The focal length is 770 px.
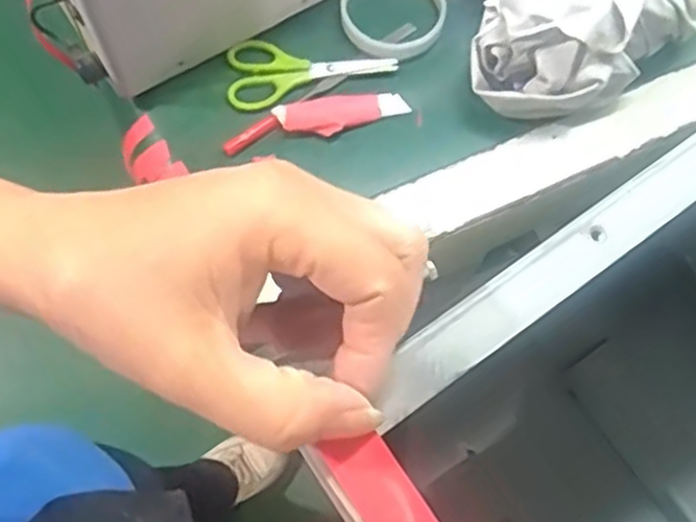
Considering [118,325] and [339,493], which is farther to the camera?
[339,493]

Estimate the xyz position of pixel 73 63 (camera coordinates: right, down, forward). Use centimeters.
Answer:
(-20.3, -14.7, 56.5)

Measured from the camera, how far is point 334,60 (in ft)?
1.969

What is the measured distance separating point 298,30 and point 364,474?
0.467 m

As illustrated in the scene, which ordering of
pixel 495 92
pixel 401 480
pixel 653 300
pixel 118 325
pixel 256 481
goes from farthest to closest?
pixel 256 481 → pixel 495 92 → pixel 653 300 → pixel 401 480 → pixel 118 325

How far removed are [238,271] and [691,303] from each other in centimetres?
41.2

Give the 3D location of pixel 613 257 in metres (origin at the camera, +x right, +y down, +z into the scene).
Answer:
(0.079, -0.001, 0.227)

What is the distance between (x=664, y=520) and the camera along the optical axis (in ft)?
1.652

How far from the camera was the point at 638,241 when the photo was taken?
9.00 inches

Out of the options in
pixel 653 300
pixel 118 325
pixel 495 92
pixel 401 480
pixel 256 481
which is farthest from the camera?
pixel 256 481

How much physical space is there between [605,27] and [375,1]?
0.650 ft

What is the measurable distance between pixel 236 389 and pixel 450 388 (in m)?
0.063

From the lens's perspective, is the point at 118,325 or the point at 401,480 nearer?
the point at 118,325

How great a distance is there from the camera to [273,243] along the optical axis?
18.4 cm

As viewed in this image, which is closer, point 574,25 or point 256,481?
point 574,25

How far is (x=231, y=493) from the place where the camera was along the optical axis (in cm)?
117.3

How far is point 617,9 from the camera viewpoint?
1.638 ft

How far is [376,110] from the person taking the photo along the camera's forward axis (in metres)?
0.584

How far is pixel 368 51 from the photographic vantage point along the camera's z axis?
600 millimetres

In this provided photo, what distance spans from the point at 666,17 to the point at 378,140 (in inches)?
8.99

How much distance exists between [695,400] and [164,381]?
42.9 cm

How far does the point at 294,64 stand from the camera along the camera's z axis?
1.931 feet

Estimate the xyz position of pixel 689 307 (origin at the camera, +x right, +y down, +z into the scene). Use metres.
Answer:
(0.227, 0.031, 0.508)
